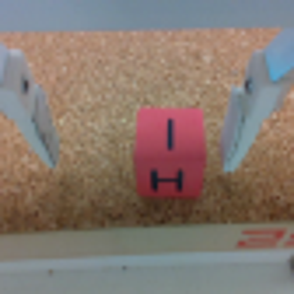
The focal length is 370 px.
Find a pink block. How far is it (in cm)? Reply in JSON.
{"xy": [169, 155], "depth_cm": 17.8}
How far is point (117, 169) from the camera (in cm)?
21.5
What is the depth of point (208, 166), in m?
0.21
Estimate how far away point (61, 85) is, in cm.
25.7
